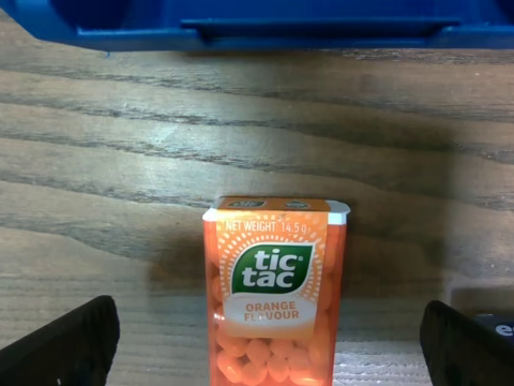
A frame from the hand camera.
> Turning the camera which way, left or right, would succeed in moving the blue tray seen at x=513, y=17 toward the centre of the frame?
Right
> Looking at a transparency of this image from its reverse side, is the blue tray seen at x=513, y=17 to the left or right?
Left
